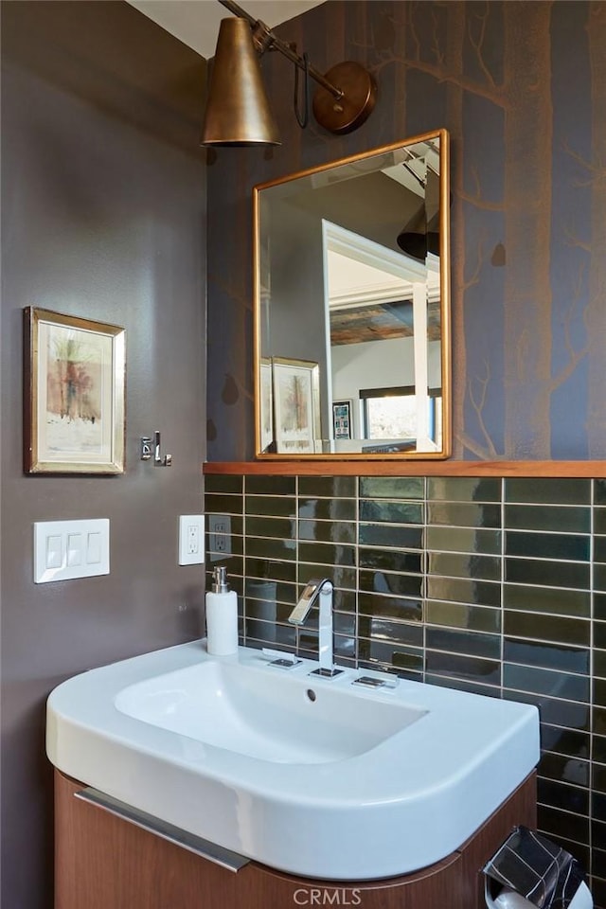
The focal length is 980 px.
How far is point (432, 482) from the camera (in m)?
1.869
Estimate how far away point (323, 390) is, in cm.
202.6
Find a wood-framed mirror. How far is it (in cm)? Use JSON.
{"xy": [355, 306], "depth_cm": 197.8}
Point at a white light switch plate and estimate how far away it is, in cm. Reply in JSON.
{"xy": [71, 549], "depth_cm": 191.9}
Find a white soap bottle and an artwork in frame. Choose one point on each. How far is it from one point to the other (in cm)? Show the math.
White soap bottle: at (222, 615), depth ≈ 201.4 cm
Artwork in frame: at (73, 395), depth ≈ 192.4 cm
Difference across the image ≈ 53.3 cm
Depth difference = 201.4 - 192.4 = 9.0 cm
Straight-line distance = sqrt(difference across the image^2 + depth difference^2) = sqrt(53.3^2 + 9.0^2) = 54.1 cm
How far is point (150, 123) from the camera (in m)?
2.112
